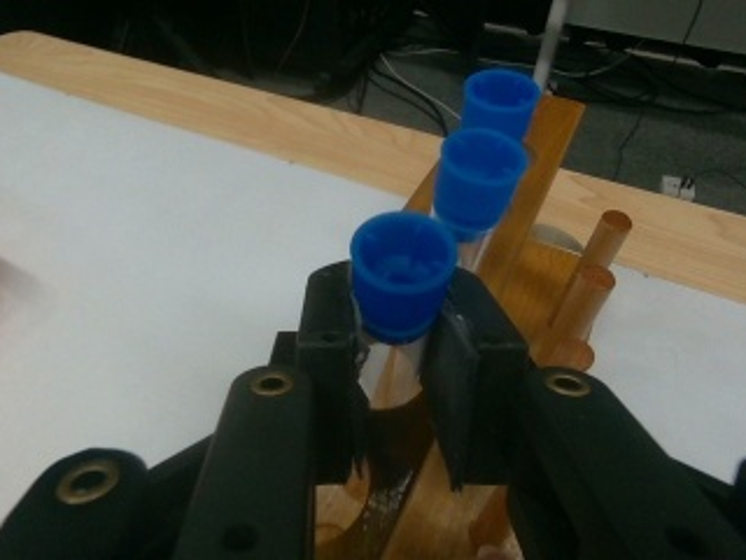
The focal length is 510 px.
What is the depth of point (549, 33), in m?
1.36
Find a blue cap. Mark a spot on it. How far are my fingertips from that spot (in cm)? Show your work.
Where the fingertips would meet: at (379, 308), depth ~ 11.2 cm
Blue cap: at (404, 250), depth ~ 8.0 cm
Ahead = object depth - fingertip depth = 8.0 - 11.2 = -3.2 cm
Right of the fingertips ~ 0.1 cm
Down from the fingertips ~ -1.1 cm
Straight-line distance = sqrt(ahead**2 + right**2 + down**2) = sqrt((-3.2)**2 + 0.1**2 + (-1.1)**2) = 3.4 cm
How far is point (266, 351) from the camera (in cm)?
21.7
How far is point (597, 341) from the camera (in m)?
0.22
